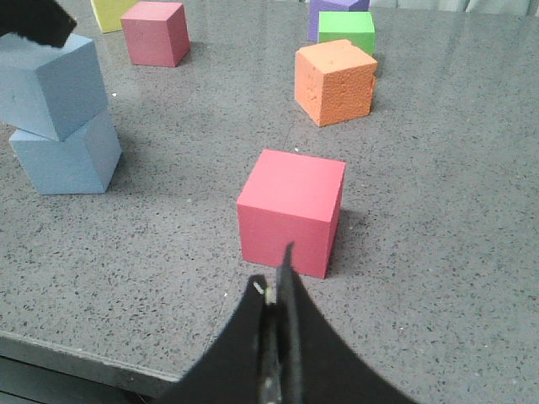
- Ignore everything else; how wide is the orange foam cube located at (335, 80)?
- 8.5 cm
